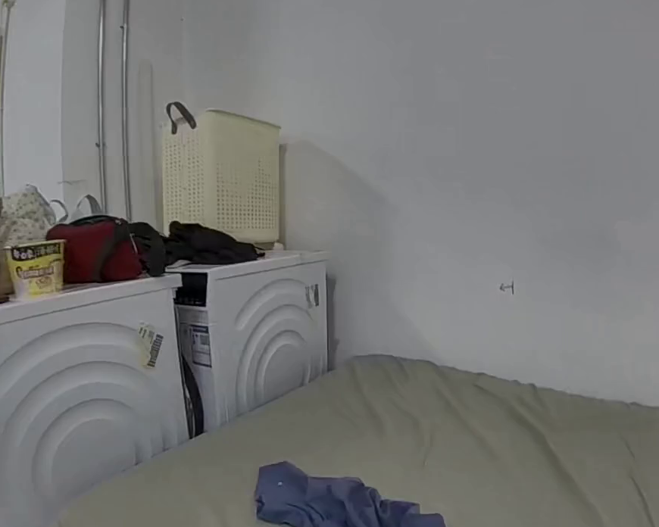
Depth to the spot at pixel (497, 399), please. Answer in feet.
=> ~3.4 ft.
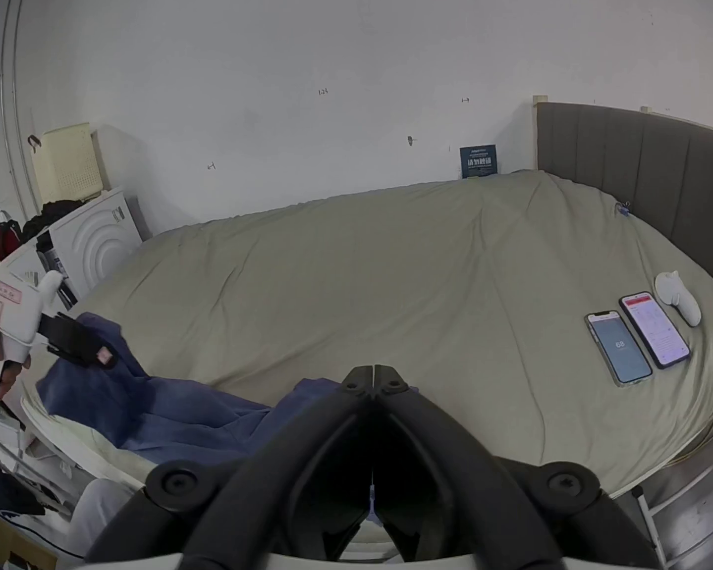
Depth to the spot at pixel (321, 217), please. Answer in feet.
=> ~3.2 ft.
